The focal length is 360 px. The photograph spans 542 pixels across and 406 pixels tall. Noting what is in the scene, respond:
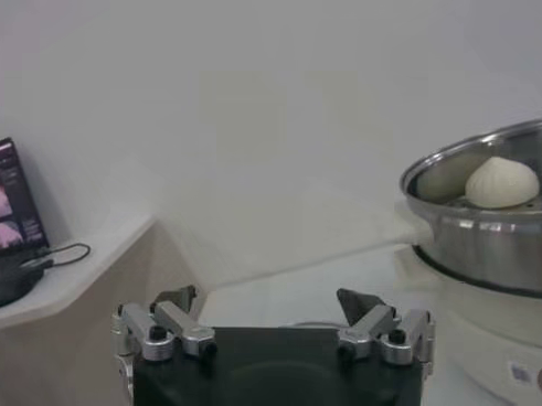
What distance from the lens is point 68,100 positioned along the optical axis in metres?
0.747

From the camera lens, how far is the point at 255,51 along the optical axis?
693mm

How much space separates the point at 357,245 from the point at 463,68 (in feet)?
1.264

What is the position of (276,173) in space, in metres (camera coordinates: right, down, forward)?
(0.010, -0.060, 0.753)

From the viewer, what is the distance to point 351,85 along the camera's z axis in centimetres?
69.5

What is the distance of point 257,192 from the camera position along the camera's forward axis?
76.6cm

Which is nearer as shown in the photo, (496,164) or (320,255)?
(496,164)

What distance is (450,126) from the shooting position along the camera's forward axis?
70.0 cm

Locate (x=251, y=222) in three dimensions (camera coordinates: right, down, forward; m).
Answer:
(-0.044, 0.042, 0.784)

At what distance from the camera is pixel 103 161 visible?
0.776 meters

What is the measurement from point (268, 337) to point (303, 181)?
0.601 metres

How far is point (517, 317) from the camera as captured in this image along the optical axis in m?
0.319

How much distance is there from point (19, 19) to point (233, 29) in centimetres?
44.5

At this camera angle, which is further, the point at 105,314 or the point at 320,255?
the point at 105,314

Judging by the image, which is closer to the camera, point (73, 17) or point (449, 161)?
point (449, 161)

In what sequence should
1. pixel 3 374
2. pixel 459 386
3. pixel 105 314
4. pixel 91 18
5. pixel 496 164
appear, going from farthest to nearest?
1. pixel 3 374
2. pixel 105 314
3. pixel 91 18
4. pixel 496 164
5. pixel 459 386

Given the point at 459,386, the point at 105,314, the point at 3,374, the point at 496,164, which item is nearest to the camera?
the point at 459,386

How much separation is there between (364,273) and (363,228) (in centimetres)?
11.2

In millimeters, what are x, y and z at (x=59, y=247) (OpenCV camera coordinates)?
(-476, 100, 788)

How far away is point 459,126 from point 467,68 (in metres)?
0.102

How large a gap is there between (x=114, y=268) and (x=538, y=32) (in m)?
0.960

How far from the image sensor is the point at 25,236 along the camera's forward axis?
78.7cm

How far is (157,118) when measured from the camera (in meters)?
0.743
